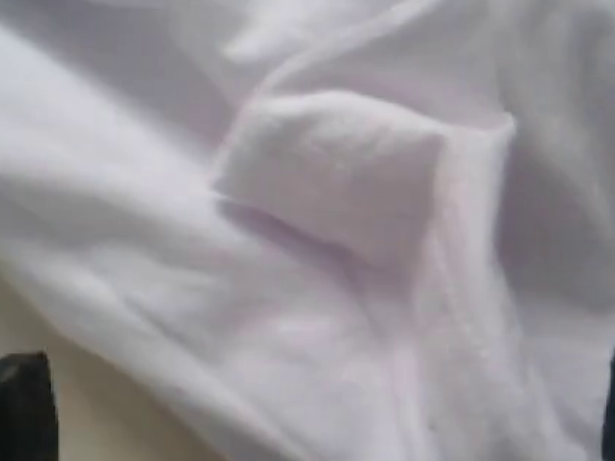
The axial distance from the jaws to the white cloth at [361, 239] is 6.5 cm.
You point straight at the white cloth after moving 0.8 cm right and 0.2 cm up.
